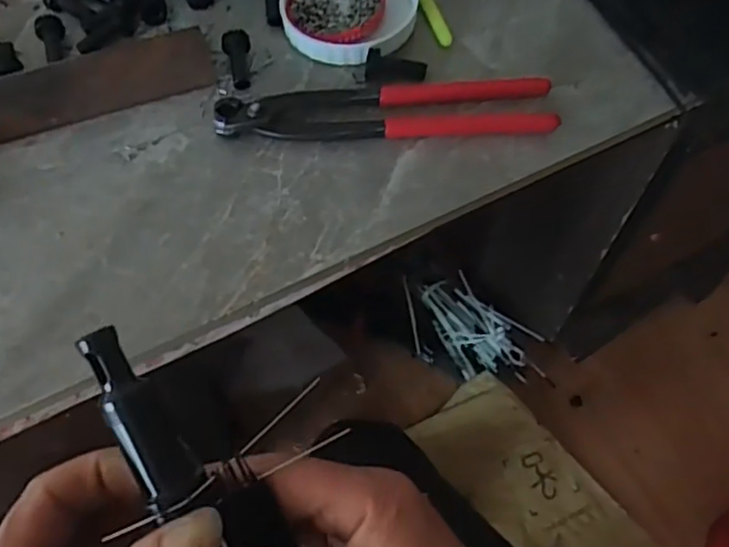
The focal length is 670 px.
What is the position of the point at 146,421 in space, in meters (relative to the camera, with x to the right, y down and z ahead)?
(-0.073, 0.049, 0.220)

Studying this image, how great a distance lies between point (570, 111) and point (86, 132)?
296 mm

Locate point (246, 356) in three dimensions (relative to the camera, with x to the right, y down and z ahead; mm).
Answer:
(-202, 142, 1134)

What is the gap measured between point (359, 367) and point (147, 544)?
96.2 centimetres

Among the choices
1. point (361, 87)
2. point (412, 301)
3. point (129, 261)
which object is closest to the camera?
point (129, 261)

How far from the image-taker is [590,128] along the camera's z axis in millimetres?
401

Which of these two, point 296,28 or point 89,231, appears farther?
point 296,28

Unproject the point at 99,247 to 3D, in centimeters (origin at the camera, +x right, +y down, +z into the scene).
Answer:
(-14.6, -1.4, 36.2)

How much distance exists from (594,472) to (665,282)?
336 mm

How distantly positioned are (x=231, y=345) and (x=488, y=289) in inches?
17.62

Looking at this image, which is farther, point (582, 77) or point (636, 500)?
point (636, 500)

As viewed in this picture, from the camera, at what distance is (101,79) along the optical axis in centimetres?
40.7

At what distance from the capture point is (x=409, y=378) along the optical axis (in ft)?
3.758

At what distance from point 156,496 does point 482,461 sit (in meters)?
0.932

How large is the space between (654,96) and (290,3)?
24.1 centimetres

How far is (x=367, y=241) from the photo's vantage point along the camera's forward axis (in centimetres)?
36.3

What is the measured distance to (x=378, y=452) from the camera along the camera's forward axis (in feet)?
1.867

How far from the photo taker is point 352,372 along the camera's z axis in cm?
116.1

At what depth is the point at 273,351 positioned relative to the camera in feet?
3.777

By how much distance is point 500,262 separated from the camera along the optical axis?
1112 millimetres

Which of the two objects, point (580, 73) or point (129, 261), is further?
point (580, 73)

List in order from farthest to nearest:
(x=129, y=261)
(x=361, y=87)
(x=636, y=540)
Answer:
(x=636, y=540) > (x=361, y=87) > (x=129, y=261)

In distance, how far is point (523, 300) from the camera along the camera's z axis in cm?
107.8
